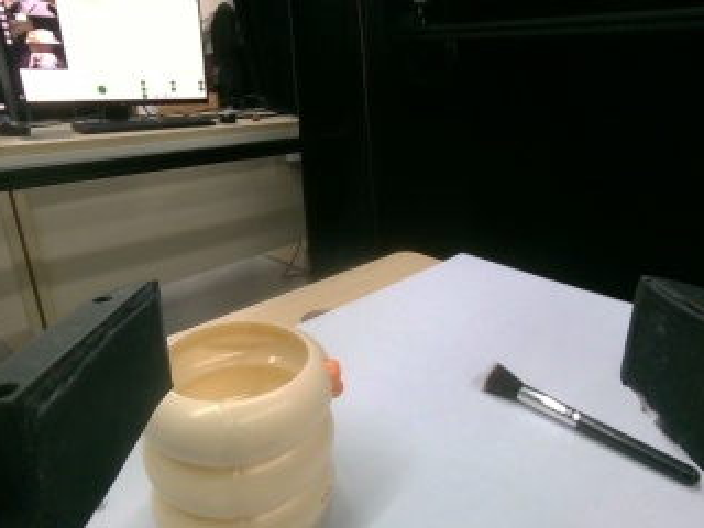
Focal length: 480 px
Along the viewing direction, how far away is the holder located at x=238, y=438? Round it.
Maybe 0.21 metres.

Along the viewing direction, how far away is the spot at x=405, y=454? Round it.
Maybe 0.32 metres.

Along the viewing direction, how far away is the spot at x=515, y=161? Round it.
Maybe 1.26 metres.

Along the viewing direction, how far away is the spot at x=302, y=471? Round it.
Maybe 0.24 metres.

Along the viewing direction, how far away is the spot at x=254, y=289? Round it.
Maybe 2.07 metres.

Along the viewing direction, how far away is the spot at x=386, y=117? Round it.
Maybe 1.48 metres.

